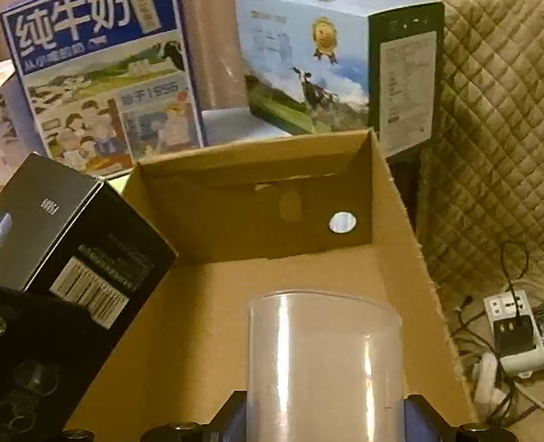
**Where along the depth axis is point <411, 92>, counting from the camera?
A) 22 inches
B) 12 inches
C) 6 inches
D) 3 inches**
A

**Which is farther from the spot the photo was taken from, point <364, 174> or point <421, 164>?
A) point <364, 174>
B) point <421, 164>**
B

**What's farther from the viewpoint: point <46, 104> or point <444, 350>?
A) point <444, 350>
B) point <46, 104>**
B

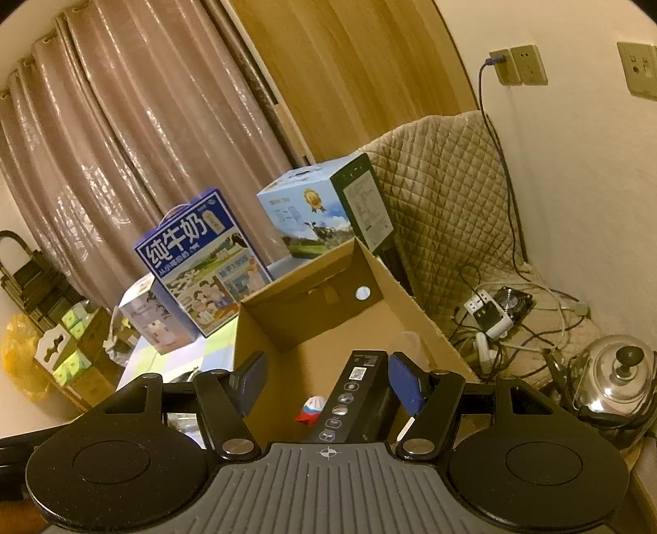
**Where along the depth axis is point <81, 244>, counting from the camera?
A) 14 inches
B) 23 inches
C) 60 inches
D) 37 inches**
C

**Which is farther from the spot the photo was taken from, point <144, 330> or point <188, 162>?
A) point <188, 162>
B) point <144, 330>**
A

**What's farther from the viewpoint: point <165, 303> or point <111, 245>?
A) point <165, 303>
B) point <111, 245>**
B

